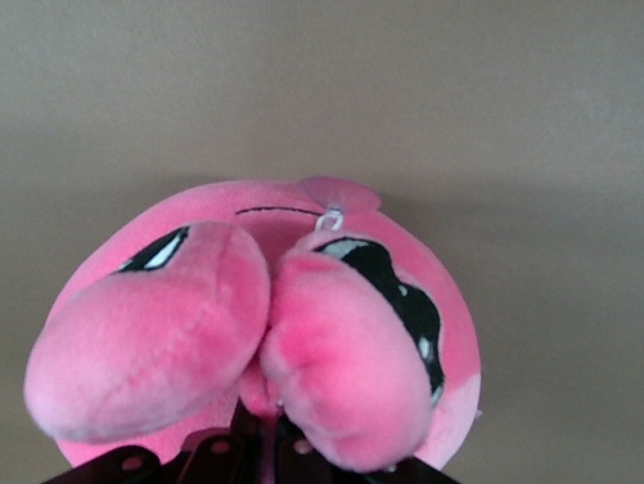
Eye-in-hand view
How far is point x=372, y=176 from where the picture was taken?

Approximately 25.6 cm.

Distance from point x=333, y=128 to the plush at x=153, y=332? It may not be in the frame, in which case answer "none".

Approximately 17.0 cm.

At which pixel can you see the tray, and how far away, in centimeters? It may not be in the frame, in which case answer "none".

none

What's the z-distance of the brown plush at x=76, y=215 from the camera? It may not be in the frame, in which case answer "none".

none

